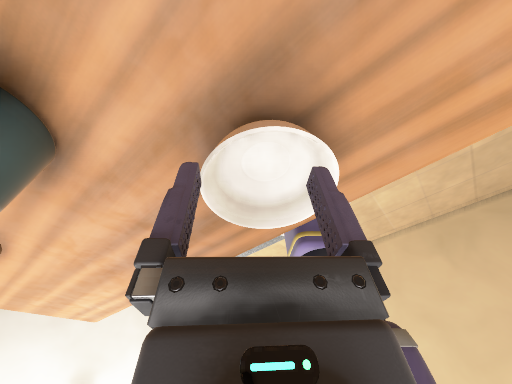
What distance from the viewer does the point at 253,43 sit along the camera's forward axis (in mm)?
131

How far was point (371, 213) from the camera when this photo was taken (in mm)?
1672

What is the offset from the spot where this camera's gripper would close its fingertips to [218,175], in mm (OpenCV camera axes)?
(-33, -4, 53)

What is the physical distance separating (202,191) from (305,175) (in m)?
0.10

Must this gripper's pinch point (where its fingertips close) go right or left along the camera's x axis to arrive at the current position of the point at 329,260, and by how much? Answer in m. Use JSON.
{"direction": "right", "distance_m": 0.026}

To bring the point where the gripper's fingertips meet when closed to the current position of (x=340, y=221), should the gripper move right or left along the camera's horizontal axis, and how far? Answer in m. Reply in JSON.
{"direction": "right", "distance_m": 0.040}

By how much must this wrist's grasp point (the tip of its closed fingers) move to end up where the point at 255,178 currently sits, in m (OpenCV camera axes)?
(0.000, -0.002, 0.073)

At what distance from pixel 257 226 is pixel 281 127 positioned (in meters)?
0.11

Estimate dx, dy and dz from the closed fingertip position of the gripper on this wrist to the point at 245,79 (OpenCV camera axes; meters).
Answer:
(-0.007, -0.069, 0.016)

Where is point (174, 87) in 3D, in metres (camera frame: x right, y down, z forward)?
(-0.059, -0.075, 0.147)

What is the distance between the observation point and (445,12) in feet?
0.41

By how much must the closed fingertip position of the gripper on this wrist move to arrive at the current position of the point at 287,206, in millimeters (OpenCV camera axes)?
(32, 26, 77)

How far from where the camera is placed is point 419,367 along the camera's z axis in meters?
0.31

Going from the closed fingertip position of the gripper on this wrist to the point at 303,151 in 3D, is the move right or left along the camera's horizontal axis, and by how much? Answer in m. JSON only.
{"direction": "right", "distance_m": 0.041}

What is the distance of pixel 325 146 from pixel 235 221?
10.5cm

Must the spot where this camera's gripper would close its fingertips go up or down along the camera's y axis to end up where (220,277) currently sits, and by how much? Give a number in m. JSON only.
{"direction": "down", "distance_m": 0.038}

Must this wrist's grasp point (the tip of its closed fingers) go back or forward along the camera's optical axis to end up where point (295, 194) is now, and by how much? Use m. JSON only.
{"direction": "forward", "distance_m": 0.075}

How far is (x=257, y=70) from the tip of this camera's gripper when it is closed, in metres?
0.07

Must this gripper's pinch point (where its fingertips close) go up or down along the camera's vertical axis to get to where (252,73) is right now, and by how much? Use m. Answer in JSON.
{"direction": "up", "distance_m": 0.071}

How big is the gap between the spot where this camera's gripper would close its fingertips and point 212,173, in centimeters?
5.4
